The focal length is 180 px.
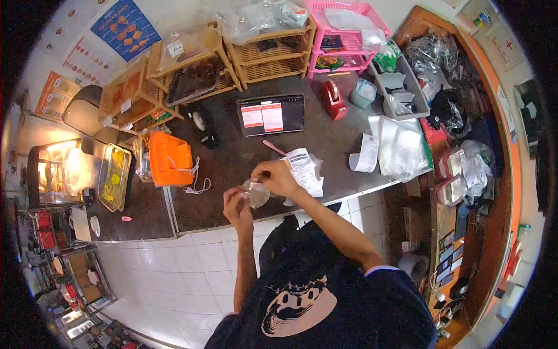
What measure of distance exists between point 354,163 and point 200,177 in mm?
653

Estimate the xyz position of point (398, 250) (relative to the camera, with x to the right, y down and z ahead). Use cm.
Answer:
(113.9, 74.8, 128.9)

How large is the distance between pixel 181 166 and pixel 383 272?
2.324ft

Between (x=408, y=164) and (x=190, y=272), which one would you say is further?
(x=190, y=272)

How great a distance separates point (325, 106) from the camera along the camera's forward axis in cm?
71.6

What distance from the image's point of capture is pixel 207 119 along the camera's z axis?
73.5 cm

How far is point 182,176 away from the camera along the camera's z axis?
62.3cm

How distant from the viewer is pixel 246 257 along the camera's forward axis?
0.440 metres

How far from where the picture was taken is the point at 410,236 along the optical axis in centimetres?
123.6

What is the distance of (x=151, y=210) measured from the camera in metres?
0.706

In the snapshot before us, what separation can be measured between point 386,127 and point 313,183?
0.464 meters

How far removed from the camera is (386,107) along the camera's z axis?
672mm

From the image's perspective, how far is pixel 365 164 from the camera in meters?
0.650

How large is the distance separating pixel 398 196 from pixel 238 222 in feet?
4.694

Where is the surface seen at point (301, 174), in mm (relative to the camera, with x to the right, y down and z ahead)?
(78, 9, 595)

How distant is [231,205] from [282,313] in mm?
303

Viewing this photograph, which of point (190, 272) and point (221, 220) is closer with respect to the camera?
point (221, 220)

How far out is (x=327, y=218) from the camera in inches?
16.58

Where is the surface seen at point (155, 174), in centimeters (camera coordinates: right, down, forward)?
(-42.4, 0.9, 50.5)

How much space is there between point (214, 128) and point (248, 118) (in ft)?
0.590
